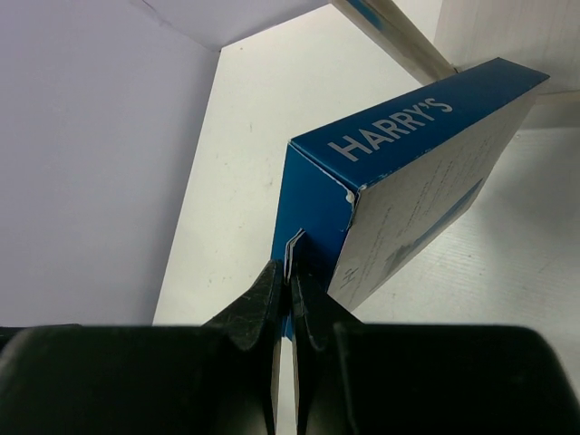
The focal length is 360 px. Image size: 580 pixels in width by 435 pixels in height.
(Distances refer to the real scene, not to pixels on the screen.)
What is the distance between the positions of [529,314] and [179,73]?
76.0cm

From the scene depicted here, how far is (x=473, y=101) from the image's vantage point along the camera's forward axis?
0.17 meters

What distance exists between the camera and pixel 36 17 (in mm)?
598

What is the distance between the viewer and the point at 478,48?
0.28 metres

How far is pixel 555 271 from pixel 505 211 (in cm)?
6.0

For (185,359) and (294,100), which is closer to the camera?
(185,359)

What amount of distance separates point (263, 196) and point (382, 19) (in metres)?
0.36

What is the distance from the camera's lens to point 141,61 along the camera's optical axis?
71.7 cm

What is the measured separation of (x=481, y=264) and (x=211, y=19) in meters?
0.64

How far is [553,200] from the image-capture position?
0.28m

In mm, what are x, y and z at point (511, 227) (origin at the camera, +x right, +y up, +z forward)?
(187, -10, 295)

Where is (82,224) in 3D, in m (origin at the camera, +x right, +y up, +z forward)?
(-0.401, -0.016, 0.689)

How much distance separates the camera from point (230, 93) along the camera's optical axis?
2.310ft

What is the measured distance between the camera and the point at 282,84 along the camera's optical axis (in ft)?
1.91

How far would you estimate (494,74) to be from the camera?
0.20 meters

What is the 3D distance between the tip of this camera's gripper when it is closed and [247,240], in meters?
0.42

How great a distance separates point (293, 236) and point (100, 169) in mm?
677

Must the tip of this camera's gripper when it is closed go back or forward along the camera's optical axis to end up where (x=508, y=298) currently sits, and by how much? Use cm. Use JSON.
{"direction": "forward", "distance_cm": 13.8}

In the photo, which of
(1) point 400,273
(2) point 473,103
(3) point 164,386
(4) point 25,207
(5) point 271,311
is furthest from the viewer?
(4) point 25,207

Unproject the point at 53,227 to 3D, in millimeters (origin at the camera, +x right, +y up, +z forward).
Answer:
(-438, -20, 658)

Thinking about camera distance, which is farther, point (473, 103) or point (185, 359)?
point (473, 103)

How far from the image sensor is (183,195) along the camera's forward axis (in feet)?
2.67

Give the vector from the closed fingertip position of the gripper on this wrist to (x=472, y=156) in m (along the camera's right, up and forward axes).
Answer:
(0.095, 0.049, 0.027)

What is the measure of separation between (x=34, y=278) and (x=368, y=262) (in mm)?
715

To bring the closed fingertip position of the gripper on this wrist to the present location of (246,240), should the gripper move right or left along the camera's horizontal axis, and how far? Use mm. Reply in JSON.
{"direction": "left", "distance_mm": 63}

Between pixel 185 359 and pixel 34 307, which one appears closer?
pixel 185 359

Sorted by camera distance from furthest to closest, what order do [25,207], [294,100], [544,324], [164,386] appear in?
[25,207], [294,100], [544,324], [164,386]
